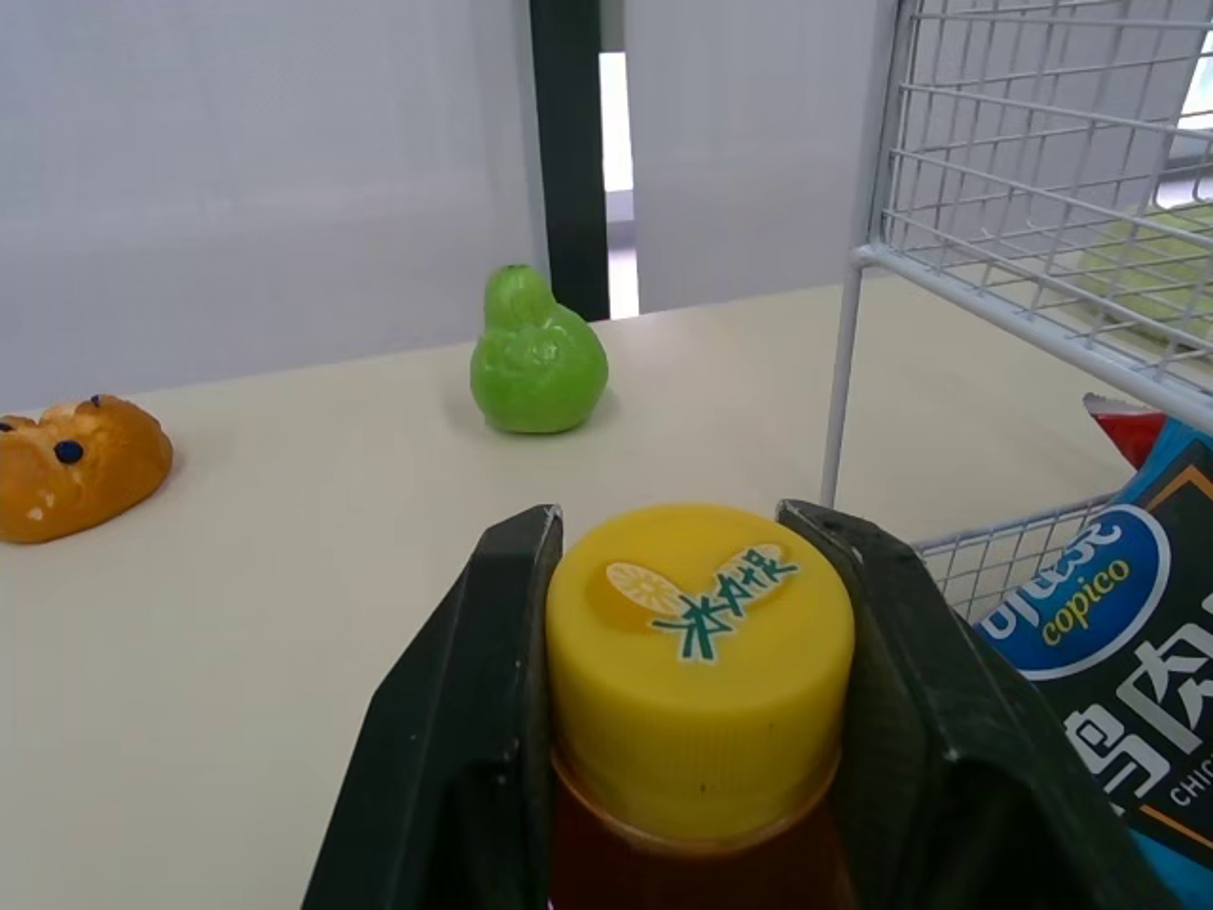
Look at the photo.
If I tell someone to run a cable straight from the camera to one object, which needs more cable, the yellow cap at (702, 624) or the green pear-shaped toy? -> the green pear-shaped toy
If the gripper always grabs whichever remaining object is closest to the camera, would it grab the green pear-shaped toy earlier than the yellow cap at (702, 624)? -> no
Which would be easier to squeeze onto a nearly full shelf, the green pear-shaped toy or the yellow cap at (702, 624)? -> the yellow cap
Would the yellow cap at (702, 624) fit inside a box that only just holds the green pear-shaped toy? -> yes
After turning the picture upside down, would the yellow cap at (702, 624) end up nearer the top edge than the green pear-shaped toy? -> yes
